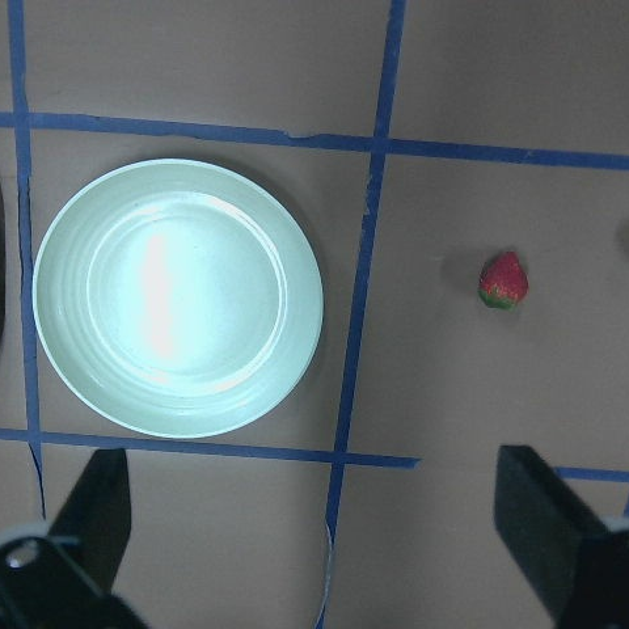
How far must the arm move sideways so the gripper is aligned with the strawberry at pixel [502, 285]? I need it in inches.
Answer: Right: 5.5 inches.
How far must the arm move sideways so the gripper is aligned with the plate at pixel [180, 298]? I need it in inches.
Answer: Left: 3.1 inches.
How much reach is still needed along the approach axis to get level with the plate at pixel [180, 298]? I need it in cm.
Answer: Around 27.5 centimeters.
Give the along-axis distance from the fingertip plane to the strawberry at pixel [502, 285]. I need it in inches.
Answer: Around 10.1 inches.
